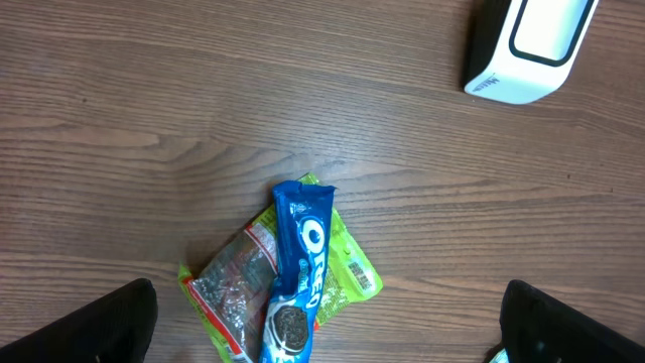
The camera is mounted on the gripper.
1. So how far away from us is the scanner at (x=529, y=45) in this picture? Answer in m.
Around 0.320 m
2. Say the depth of pixel (x=421, y=250). Answer in m.
Around 0.368 m
3. Distance of pixel (x=259, y=326) from the lens? Answer in m.
Around 0.294 m
4. What's the spatial distance between pixel (x=127, y=337) and the scanner at (x=529, y=45)? Answer in m.
Around 0.388 m
5. Could you figure out which of pixel (x=283, y=65) and pixel (x=286, y=331) is farther away?
Pixel (x=283, y=65)
6. Is pixel (x=127, y=337) located more distant from the camera compared to pixel (x=199, y=329)?
Nope
7. does the camera sit more than 0.23 m from pixel (x=455, y=16)
Yep
8. How far is pixel (x=455, y=16) away from pixel (x=259, y=326)? Answer in m.
Around 0.396 m
